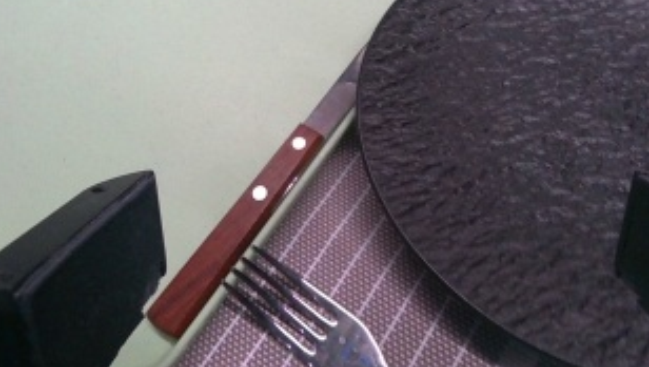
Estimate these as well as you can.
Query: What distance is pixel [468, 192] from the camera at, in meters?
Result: It's 0.175m away.
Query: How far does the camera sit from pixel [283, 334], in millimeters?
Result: Looks like 174mm.
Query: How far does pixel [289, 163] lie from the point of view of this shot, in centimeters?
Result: Its depth is about 19.2cm.
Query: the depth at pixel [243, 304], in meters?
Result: 0.172m, roughly.
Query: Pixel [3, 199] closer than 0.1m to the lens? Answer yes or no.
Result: No
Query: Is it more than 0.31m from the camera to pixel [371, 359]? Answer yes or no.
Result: No
